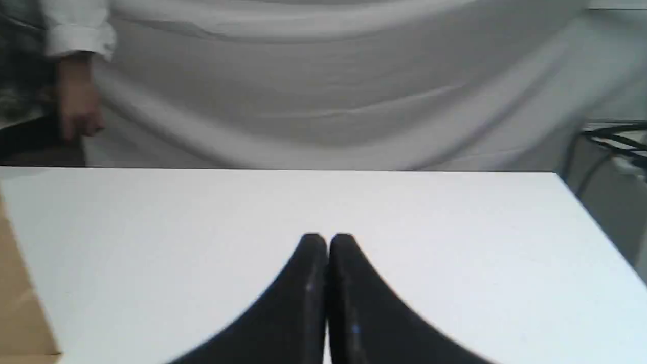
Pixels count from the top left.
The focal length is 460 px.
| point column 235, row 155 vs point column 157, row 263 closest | point column 157, row 263 |
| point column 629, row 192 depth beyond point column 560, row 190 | 30 cm |
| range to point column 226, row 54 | 77 cm |
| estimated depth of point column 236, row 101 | 82 cm |
